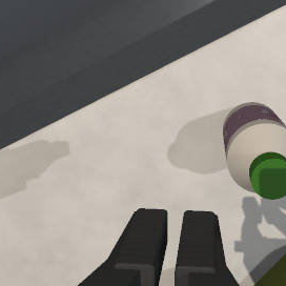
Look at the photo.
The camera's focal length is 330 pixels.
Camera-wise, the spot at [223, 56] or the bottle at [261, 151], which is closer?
The bottle at [261, 151], it seems.
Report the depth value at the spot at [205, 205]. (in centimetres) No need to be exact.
I'd estimate 36 centimetres.
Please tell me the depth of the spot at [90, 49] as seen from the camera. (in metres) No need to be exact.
I'd say 1.26 metres.
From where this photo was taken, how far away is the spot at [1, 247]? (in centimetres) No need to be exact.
Estimated at 42 centimetres.
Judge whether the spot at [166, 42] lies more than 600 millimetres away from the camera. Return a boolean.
true
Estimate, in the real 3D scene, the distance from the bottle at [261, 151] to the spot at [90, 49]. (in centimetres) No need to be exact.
It comes to 113 centimetres.
